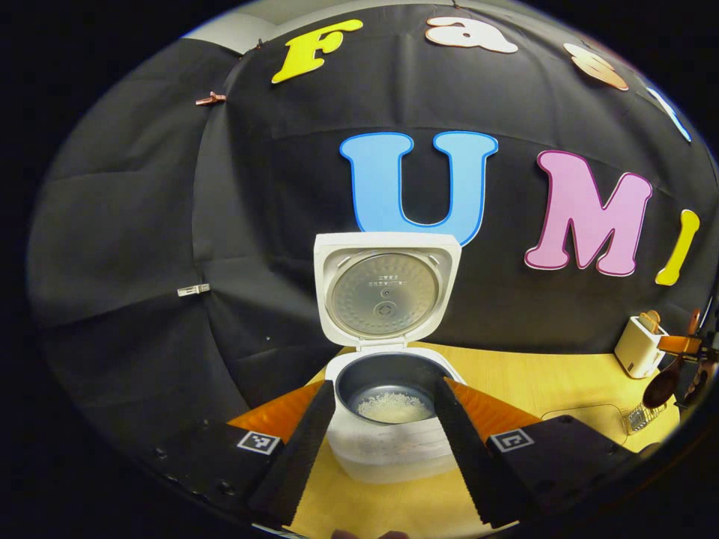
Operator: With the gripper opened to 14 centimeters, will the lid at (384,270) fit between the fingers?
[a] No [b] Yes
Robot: a
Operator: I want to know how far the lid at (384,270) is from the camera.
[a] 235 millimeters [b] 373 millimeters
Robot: b
